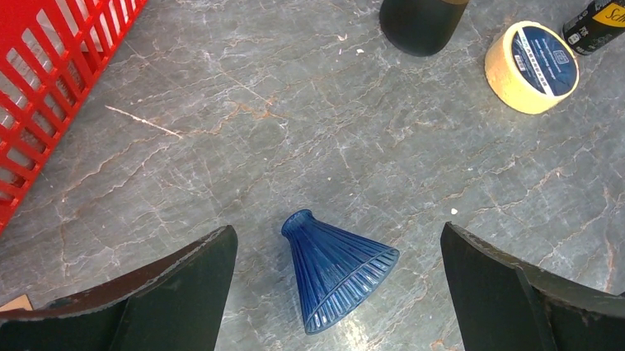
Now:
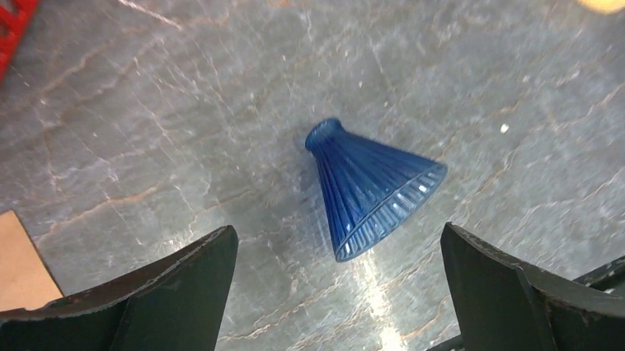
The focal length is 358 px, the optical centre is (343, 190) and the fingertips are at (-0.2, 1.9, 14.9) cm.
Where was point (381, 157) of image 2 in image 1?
[343, 243]
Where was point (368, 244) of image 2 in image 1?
[336, 317]
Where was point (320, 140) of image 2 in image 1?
[293, 228]
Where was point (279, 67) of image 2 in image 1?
[261, 166]
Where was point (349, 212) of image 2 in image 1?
[316, 290]
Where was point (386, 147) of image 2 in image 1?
[348, 234]
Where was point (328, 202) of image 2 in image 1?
[299, 279]
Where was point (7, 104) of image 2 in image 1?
[33, 203]
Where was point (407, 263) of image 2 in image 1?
[373, 334]
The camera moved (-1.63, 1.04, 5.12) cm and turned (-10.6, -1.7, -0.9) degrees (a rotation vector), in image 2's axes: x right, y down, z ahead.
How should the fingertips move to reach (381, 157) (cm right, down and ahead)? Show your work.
Same point in image 1: (343, 243)
Lens distortion: small
With the camera's turn undone = (343, 243) rotated by (10.6, 1.7, 0.9) degrees = (353, 176)
Parallax in x = 353 - 381 = -28 px
Pixels from centre = 353 - 343 = 10 px
Depth = (focal length * move right - pixels from centre * move ahead) / parallax = (358 * (-1.63) - 10 * 5.12) / (-28) = (-583.54 - 51.2) / (-28) = -634.74 / (-28) = 22.7 cm
Right of the camera = (x - centre x) * depth / focal length = (381 - 343) * 22.7 / 358 = 2.4 cm
Down from the camera = (y - centre y) * depth / focal length = (157 - 190) * 22.7 / 358 = -2.1 cm
From the fingertips = (right, down, depth) - fingertips = (2.4, -2.1, 22.7) - (-0.2, 1.9, 14.9) = (2.6, -4.0, 7.8) cm
If I closed now, would that point be between the fingertips? no
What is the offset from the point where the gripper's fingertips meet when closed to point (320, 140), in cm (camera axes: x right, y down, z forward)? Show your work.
Same point in image 1: (293, 228)
Lens distortion: small
With the camera's turn undone = (293, 228) rotated by (10.6, 1.7, 0.9) degrees = (304, 161)
Parallax in y = 161 - 140 = 21 px
Pixels from centre = 161 - 190 = -29 px
Depth = (focal length * move down - pixels from centre * move ahead) / parallax = (358 * 1.04 - (-29) * 5.12) / 21 = (372.32 - (-148.48)) / 21 = 520.8 / 21 = 24.8 cm
Right of the camera = (x - centre x) * depth / focal length = (320 - 343) * 24.8 / 358 = -1.6 cm
Down from the camera = (y - centre y) * depth / focal length = (140 - 190) * 24.8 / 358 = -3.5 cm
From the fingertips = (right, down, depth) - fingertips = (-1.6, -3.5, 24.8) - (-0.2, 1.9, 14.9) = (-1.4, -5.4, 9.9) cm
If I closed now, would that point be between the fingertips? no
